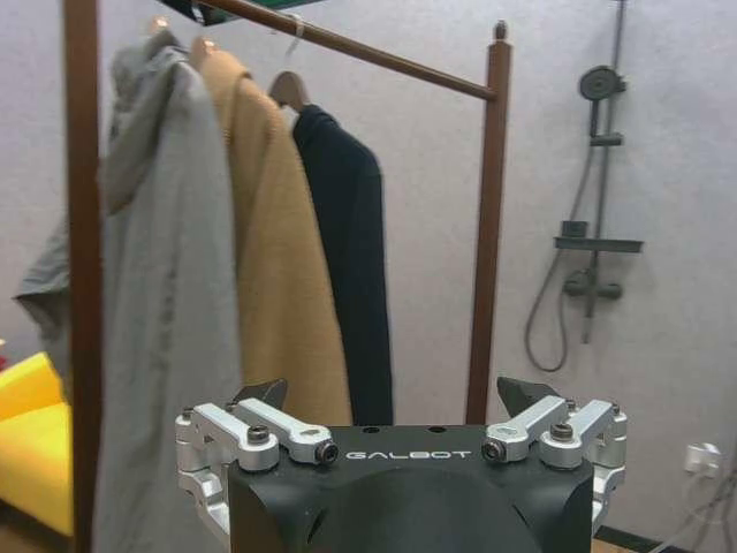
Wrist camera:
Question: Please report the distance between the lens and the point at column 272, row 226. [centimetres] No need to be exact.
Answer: roughly 44 cm

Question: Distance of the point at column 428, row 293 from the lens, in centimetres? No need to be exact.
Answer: roughly 198 cm

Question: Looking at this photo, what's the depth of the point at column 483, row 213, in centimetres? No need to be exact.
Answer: roughly 94 cm

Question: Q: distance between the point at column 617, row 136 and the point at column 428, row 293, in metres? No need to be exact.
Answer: roughly 0.92 m

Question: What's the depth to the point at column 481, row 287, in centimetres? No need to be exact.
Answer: roughly 100 cm

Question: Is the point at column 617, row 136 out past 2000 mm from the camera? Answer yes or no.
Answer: no

